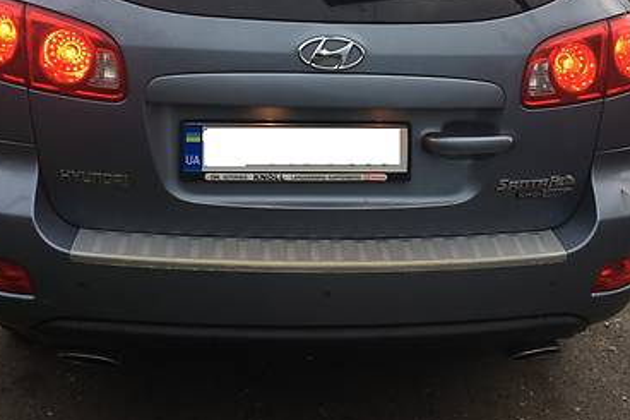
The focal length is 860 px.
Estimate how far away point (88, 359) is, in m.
2.25
